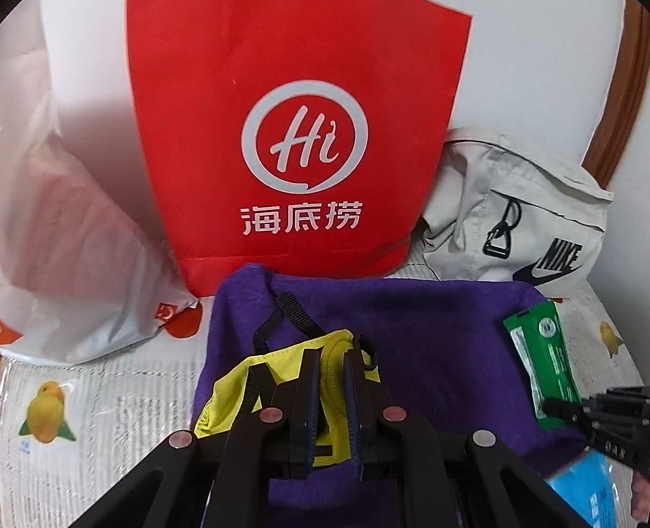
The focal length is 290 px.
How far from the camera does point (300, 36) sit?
0.132 meters

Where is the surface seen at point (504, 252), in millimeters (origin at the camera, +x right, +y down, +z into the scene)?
(189, -15, 267)

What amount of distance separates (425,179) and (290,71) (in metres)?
0.142

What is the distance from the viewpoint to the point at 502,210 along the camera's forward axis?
0.841 ft

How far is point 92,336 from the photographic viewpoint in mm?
178

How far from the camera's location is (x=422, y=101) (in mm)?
178

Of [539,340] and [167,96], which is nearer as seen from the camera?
[167,96]

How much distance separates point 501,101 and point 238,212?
37.7cm

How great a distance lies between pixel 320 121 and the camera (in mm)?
175

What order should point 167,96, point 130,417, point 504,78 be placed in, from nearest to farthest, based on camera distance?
1. point 167,96
2. point 130,417
3. point 504,78

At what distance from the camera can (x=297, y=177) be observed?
203mm

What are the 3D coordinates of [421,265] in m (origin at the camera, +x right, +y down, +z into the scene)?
(0.117, 0.001, 0.343)

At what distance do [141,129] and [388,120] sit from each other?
0.168 m

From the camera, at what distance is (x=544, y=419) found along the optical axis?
19.4 centimetres

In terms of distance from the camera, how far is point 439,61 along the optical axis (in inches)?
6.15

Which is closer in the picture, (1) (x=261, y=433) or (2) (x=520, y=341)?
(1) (x=261, y=433)

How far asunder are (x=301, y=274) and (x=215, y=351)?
0.359 ft

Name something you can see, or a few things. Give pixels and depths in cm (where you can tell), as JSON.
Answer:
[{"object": "purple towel", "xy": [420, 338], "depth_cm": 26.2}, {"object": "green packet", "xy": [543, 362], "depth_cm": 20.9}, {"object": "small yellow pouch", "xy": [258, 381], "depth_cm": 15.3}, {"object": "red paper bag", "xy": [291, 134], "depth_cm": 17.8}, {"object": "white plastic bag", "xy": [50, 219]}]
